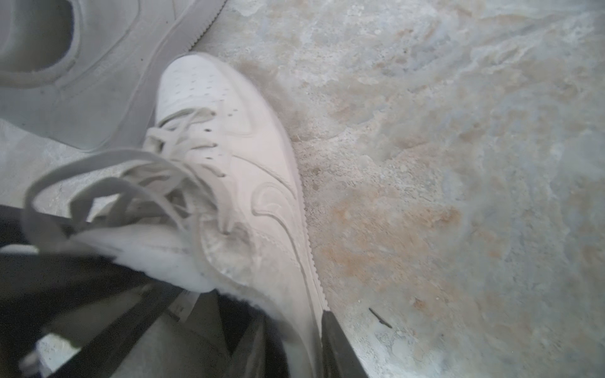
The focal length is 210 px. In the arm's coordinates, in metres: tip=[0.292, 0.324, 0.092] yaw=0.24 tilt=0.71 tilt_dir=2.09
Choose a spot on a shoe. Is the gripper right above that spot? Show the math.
Shoe: pixel (87, 54)
Going straight down, the gripper lands at: (316, 291)
Gap right in the image ≈ -0.147 m
Gap up in the image ≈ 0.153 m
Image right, in the arm's axes = (cos(yaw), sin(yaw)) = (cos(0.24), sin(0.24)) = (0.971, 0.238)
Image up, in the arm's axes = (-sin(yaw), cos(yaw)) = (-0.238, 0.971)
Move = gap right × image right + gap up × image up = -0.147 × (0.971, 0.238) + 0.153 × (-0.238, 0.971) = (-0.179, 0.114) m
Target = tip + move = (0.292, 0.324) + (-0.179, 0.114) = (0.113, 0.438) m
Distance to move = √((-0.179)² + 0.114²) = 0.212 m
Lined up (within 0.02 m)? 0.212 ≥ 0.02, so no
